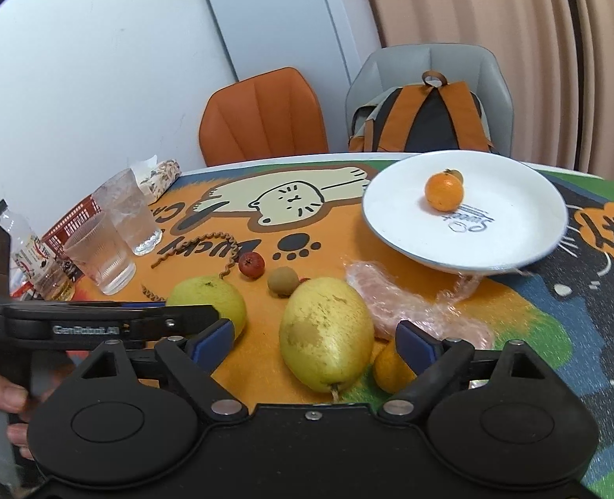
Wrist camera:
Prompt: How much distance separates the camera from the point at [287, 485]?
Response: 1.4 inches

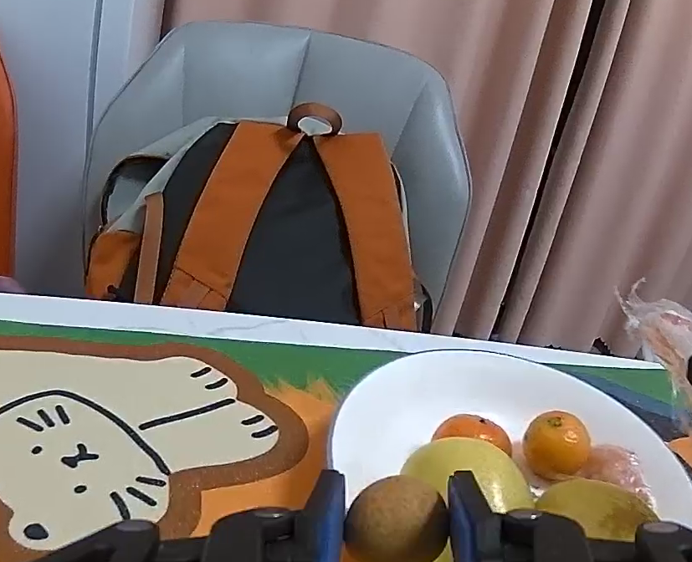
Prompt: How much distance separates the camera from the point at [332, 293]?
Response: 25.4 inches

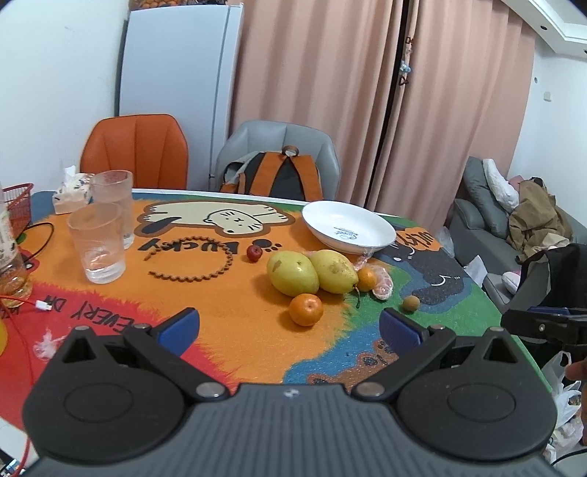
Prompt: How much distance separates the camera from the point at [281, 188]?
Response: 36.2 inches

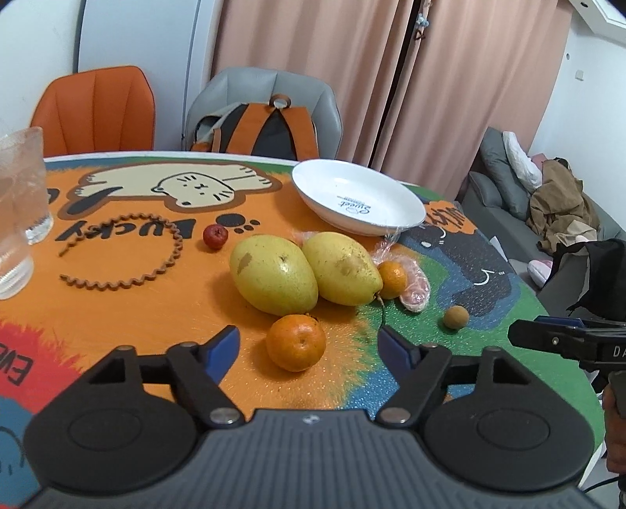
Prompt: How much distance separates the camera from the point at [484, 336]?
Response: 11.2 inches

